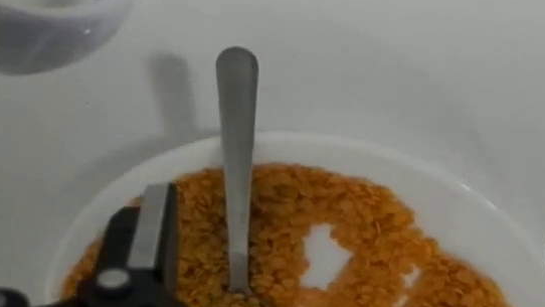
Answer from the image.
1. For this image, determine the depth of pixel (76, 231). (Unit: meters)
0.242 meters.
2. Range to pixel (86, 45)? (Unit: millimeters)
156 millimeters.
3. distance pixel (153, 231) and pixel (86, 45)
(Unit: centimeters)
5.1 centimeters.
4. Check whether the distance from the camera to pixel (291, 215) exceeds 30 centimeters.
Nope.
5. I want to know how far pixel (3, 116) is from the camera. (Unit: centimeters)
23.8 centimeters.
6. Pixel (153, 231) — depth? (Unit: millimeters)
132 millimeters.
